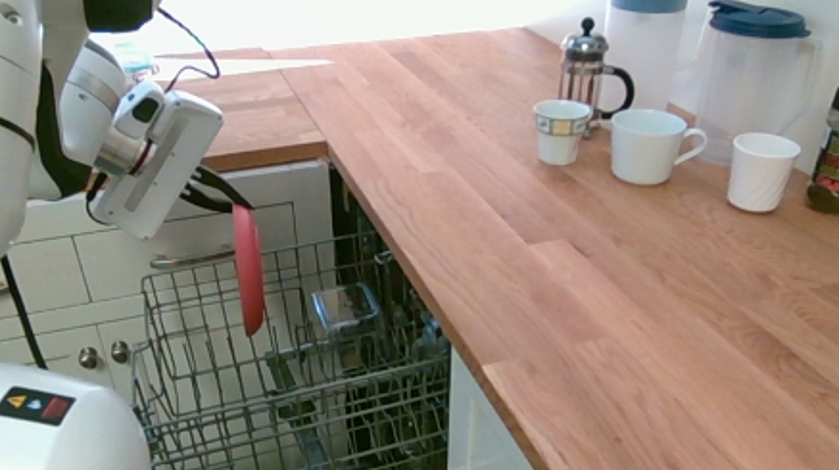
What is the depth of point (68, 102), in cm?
78.0
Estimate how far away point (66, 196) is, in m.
0.805
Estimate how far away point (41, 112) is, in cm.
68.1
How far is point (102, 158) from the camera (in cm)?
90.7
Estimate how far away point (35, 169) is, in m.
0.756
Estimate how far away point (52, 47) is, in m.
0.634
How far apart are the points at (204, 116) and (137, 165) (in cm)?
10.5
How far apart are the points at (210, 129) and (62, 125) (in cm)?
21.9
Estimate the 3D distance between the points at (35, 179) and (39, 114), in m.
0.112
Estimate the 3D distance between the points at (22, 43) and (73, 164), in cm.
18.7
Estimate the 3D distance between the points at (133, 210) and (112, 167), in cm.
7.1
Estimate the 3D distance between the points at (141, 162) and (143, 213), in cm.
7.7
